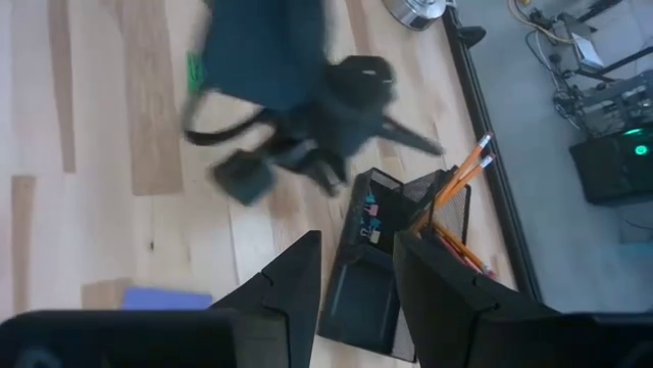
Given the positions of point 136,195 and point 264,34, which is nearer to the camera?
point 264,34

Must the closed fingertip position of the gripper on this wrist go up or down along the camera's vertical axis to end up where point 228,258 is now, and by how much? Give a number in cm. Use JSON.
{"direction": "down", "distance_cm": 5.6}

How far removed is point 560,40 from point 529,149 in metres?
1.234

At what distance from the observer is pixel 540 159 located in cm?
225.2

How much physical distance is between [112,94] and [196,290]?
0.213 m

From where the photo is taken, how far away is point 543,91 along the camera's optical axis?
2523mm

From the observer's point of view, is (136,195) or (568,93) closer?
(136,195)

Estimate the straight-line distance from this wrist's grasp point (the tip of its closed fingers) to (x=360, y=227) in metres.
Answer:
0.307

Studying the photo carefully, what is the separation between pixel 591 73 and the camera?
8.783 ft

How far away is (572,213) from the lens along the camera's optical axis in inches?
89.46

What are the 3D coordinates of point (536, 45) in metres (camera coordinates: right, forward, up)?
(1.695, 2.673, 1.144)

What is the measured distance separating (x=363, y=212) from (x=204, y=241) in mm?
195

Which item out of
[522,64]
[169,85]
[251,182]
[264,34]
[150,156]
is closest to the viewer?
[264,34]

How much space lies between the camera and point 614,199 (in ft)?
7.538

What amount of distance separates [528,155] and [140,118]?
2400 mm

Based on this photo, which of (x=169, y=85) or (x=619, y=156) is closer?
(x=169, y=85)

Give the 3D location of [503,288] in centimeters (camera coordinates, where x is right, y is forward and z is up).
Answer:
(3.6, 6.8, -2.1)

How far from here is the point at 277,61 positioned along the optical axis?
0.168m

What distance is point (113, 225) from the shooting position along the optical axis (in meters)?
0.303

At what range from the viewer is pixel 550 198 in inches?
86.18

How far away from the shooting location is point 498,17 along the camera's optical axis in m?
2.499

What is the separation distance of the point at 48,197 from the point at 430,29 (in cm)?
62.0

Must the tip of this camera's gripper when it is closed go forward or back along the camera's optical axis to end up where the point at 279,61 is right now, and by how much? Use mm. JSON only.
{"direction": "forward", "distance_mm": 59}

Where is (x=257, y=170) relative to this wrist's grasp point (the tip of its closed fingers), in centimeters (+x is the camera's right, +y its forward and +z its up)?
(-6.2, 13.7, 3.0)

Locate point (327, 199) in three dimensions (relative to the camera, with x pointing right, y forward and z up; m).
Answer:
(-0.001, 0.416, -0.017)

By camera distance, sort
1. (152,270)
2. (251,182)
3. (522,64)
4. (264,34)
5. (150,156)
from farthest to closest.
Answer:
(522,64) → (150,156) → (152,270) → (251,182) → (264,34)

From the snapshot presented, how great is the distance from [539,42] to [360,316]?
3.164 m
